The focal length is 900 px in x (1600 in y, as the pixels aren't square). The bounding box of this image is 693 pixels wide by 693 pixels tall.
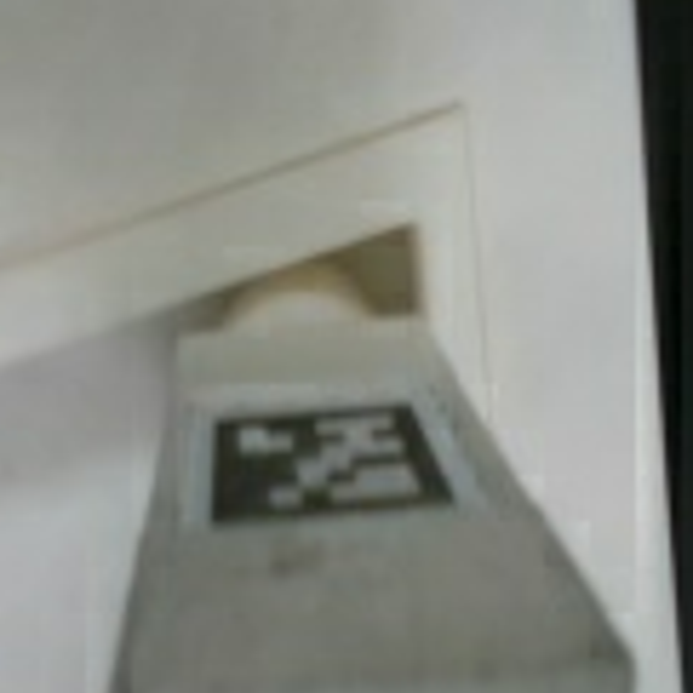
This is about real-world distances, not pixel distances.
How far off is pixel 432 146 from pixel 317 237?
0.015 metres

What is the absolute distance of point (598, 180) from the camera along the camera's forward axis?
11.4cm

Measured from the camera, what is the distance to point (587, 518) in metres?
0.118

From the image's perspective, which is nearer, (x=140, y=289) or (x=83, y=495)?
(x=140, y=289)

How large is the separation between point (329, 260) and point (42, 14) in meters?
0.040

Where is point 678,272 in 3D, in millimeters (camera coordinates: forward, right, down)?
(145, 51, -6)

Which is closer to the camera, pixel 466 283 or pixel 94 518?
pixel 466 283

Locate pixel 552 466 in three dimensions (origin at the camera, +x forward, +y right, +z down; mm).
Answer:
(117, 26, 9)

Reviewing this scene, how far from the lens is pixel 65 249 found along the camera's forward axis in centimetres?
11.4

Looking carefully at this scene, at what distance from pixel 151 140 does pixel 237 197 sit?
1.1cm

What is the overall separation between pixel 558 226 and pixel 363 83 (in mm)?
26

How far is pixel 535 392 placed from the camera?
116mm

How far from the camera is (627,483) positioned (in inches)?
4.63

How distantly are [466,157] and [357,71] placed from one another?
0.58 inches

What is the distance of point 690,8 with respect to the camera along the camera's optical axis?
0.141m

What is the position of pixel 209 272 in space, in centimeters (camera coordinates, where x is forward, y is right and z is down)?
(11.4, -1.7, -0.5)

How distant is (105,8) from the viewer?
110 millimetres

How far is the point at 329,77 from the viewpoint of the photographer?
0.368ft

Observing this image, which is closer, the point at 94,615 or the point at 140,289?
the point at 140,289

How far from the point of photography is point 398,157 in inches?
4.46

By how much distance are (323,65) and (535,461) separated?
0.128 feet
